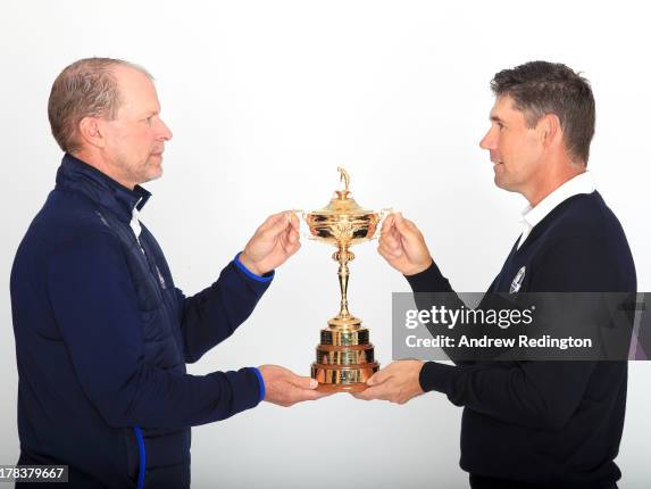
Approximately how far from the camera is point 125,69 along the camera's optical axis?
2.90 metres

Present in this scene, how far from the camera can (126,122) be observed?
289 cm

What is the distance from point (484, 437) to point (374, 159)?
223 centimetres

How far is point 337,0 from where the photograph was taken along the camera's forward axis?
16.1 feet

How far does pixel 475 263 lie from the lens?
5.00 m

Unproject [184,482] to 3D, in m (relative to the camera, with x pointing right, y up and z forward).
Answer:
(-0.43, -0.72, 2.98)

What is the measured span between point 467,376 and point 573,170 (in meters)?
0.73

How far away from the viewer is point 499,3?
15.9 ft

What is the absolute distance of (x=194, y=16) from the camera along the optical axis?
4.91m

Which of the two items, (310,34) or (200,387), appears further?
(310,34)

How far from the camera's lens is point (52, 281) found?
2.61 metres

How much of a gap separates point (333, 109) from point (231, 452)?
6.20ft

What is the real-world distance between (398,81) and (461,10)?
466 millimetres

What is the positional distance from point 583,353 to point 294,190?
251 cm

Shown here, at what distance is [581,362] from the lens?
2.71m

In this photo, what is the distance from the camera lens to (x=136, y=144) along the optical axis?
9.57 ft

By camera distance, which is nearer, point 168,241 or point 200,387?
point 200,387

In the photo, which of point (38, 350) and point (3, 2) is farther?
point (3, 2)

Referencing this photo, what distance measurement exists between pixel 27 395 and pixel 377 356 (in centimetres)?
258

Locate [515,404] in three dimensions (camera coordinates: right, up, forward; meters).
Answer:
(0.54, -0.45, 2.77)

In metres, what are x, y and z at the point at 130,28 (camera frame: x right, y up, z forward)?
(-0.98, 1.08, 4.92)
